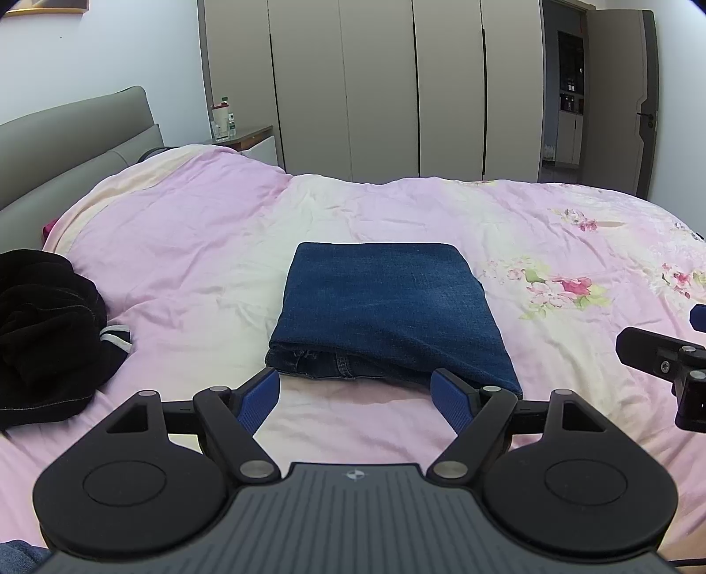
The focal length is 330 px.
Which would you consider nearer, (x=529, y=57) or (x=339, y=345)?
(x=339, y=345)

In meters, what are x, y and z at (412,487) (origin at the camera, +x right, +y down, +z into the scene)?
(0.011, 0.037, 0.056)

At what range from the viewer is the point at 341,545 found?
0.042 m

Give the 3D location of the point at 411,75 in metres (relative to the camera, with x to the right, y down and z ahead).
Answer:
(0.332, -1.311, 1.620)

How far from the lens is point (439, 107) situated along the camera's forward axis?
172.4 centimetres

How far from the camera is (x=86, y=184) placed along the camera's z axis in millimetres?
672

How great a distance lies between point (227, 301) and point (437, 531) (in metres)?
0.499

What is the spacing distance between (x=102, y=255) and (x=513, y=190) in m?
1.038

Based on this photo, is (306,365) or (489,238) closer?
(306,365)

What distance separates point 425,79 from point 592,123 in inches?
73.75

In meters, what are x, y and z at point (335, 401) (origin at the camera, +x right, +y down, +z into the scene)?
(-0.022, 0.114, 0.345)

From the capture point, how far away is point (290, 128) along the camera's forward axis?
1.849 metres

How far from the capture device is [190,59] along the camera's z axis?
1417mm

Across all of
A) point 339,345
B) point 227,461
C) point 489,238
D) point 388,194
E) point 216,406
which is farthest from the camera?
point 388,194

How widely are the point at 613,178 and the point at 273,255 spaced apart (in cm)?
295.4

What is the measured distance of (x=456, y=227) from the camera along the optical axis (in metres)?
0.679

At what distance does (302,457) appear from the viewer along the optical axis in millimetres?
290

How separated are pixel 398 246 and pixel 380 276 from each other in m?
0.075

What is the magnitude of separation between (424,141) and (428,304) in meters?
1.775

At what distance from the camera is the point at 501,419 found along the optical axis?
7.9 cm

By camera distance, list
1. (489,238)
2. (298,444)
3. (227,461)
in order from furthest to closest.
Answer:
(489,238)
(298,444)
(227,461)

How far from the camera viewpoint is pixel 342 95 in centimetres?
171.9

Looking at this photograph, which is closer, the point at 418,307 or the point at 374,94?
the point at 418,307
